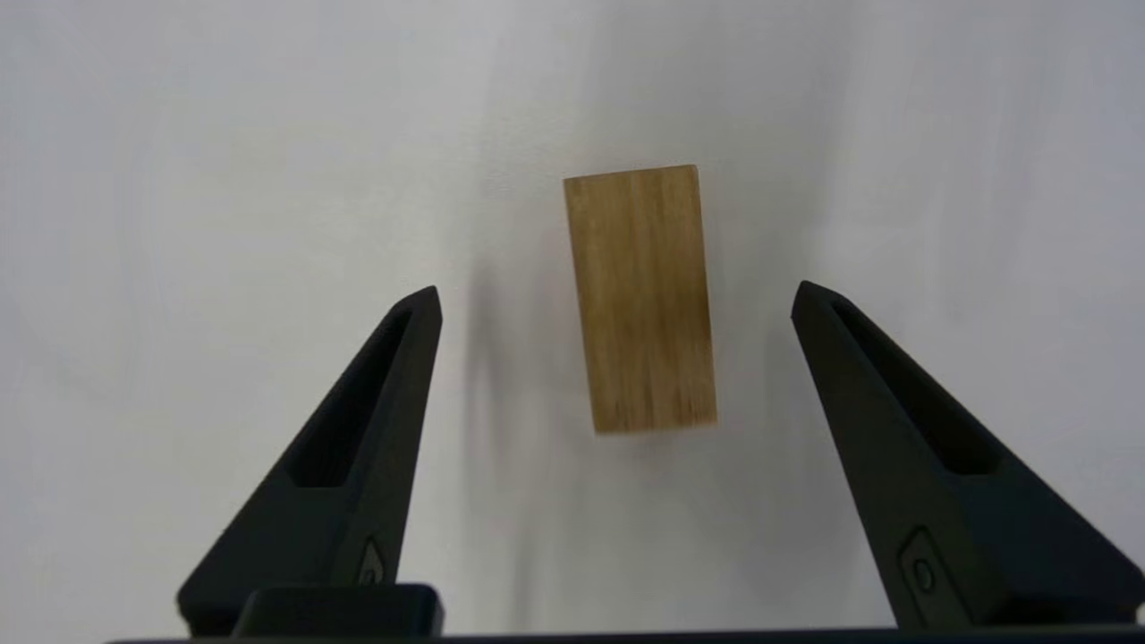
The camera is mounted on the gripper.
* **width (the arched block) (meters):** 0.027
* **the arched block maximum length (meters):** 0.056
